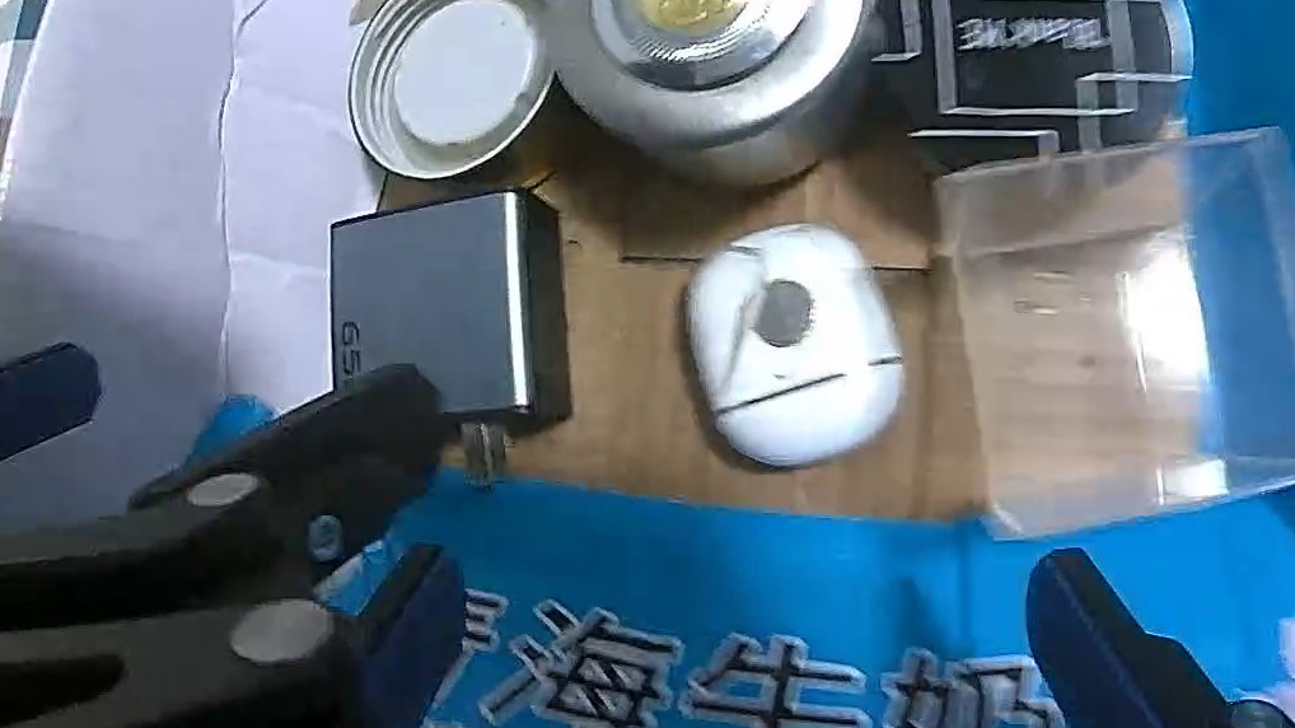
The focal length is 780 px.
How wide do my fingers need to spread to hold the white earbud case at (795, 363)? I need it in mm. 44
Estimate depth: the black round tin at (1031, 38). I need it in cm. 14.8
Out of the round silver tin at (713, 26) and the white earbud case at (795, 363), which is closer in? round silver tin
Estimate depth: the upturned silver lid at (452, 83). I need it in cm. 17.5
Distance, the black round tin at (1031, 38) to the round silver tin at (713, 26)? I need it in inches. 2.6
